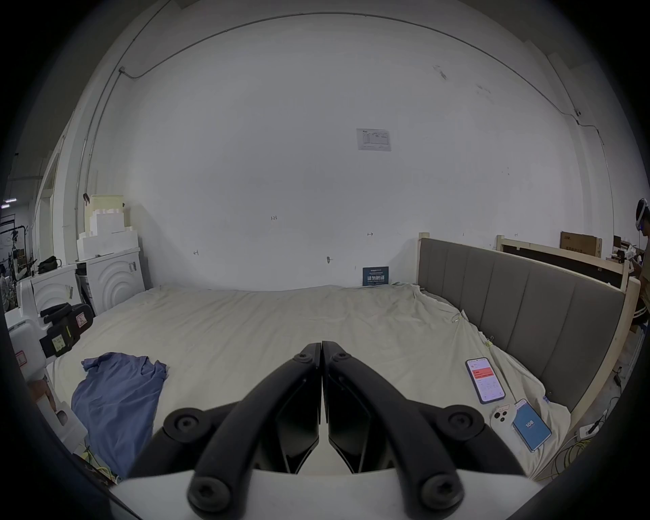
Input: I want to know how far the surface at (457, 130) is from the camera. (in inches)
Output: 40.4 inches
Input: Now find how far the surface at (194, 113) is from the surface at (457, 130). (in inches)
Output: 82.5 inches
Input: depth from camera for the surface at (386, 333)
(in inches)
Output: 25.0 inches
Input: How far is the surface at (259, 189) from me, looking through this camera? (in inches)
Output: 45.0 inches
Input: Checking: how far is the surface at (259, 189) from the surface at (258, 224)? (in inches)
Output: 9.0 inches
